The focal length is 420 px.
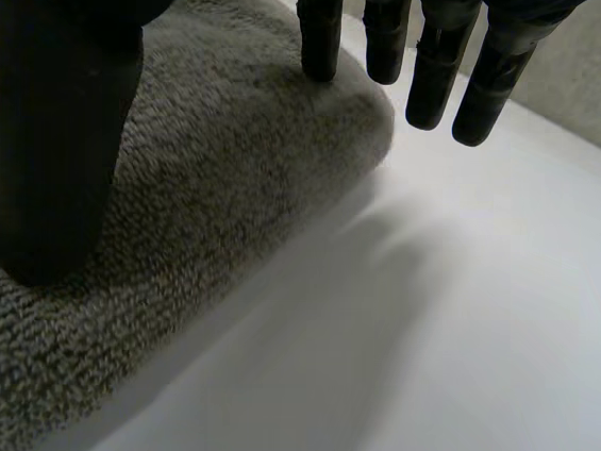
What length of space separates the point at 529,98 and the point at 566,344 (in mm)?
438

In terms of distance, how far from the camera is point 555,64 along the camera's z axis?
1.803 ft

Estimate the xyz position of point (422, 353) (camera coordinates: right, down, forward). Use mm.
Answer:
(69, 73, 236)

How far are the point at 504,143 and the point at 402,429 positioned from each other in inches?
13.76

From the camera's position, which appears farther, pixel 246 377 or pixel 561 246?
pixel 561 246

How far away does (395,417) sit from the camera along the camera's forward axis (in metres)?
0.206

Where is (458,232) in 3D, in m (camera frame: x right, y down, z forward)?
(0.120, 0.005, 0.317)

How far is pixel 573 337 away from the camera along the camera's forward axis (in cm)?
26.0

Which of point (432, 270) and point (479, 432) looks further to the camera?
point (432, 270)

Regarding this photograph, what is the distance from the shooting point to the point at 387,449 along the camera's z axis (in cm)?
19.4

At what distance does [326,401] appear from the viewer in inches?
8.07

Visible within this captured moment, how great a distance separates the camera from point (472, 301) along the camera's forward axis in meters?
0.269

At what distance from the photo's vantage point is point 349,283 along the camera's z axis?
261 millimetres

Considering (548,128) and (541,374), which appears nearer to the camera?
(541,374)

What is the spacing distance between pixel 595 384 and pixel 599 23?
0.476 meters

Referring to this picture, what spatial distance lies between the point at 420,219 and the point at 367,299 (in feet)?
0.311

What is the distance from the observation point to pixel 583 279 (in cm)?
30.4

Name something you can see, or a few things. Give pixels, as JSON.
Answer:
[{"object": "towel", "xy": [180, 215]}]
